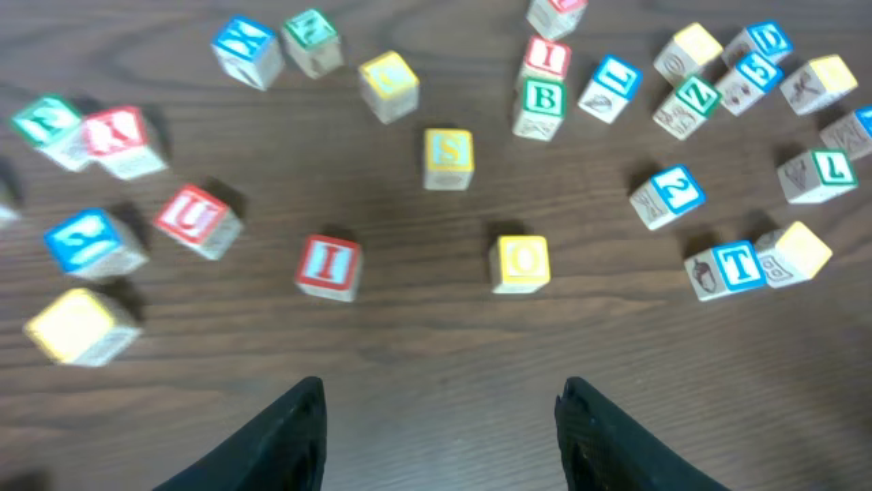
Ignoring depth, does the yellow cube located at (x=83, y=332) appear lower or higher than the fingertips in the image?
higher

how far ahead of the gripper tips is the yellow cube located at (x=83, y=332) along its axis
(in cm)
11.6

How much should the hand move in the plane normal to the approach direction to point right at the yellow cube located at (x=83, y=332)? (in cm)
left: 18.7 / down: 7.0

